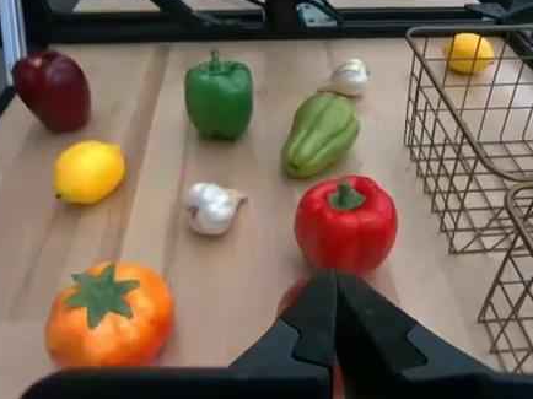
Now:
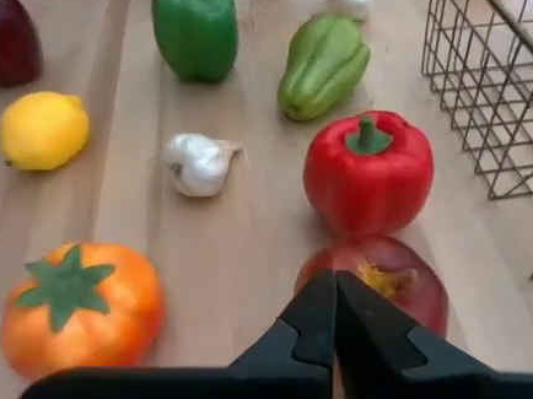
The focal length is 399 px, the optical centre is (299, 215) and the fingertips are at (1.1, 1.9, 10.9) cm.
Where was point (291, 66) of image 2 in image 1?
[293, 133]
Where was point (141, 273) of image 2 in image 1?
[159, 289]
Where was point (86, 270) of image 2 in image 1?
[118, 283]
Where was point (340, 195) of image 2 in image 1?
[321, 241]
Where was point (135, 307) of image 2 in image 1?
[152, 315]
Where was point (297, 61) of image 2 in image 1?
[299, 130]
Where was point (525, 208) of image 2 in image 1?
[480, 262]
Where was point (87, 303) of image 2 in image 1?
[117, 309]
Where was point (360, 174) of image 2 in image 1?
[336, 226]
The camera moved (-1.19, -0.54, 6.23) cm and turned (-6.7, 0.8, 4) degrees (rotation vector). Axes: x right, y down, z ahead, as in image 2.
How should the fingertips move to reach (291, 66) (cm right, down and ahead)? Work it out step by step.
Match in image 1: (293, 133)
Lens distortion: small
Corrected for the turn = (293, 133) rotated by (6.7, -0.8, -4) degrees = (280, 84)
Disparity in y = 84 − 66 = 18 px
Pixels from centre = 84 − 215 = -131 px
Depth = (focal length × move down − pixels from centre × move ahead) / disparity = (399 × (-0.54) − (-131) × 6.23) / 18 = (-215.46 − (-816.13)) / 18 = 600.67 / 18 = 33.4 cm
Right of the camera = (x − centre x) × depth / focal length = (291 − 299) × 33.4 / 399 = -0.7 cm
Down from the camera = (y − centre y) × depth / focal length = (66 − 215) × 33.4 / 399 = -12.5 cm
From the fingertips = (right, down, depth) − fingertips = (-0.7, -12.5, 33.4) − (1.1, 1.9, 10.9) = (-1.8, -14.4, 22.5) cm
Between the fingers? no
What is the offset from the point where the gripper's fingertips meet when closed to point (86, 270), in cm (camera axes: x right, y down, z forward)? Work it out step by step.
Match in image 1: (118, 283)
Lens distortion: small
Corrected for the turn = (118, 283) rotated by (6.7, -0.8, -4) degrees = (118, 249)
Disparity in x = 118 − 86 = 32 px
Pixels from centre = 118 − 299 = -181 px
Depth = (focal length × move right − pixels from centre × move ahead) / disparity = (399 × (-1.19) − (-181) × 6.23) / 32 = (-474.81 − (-1127.63)) / 32 = 652.82 / 32 = 20.4 cm
Right of the camera = (x − centre x) × depth / focal length = (86 − 299) × 20.4 / 399 = -10.9 cm
Down from the camera = (y − centre y) × depth / focal length = (270 − 215) × 20.4 / 399 = 2.8 cm
From the fingertips = (right, down, depth) − fingertips = (-10.9, 2.8, 20.4) − (1.1, 1.9, 10.9) = (-12.0, 0.9, 9.5) cm
Between the fingers? no
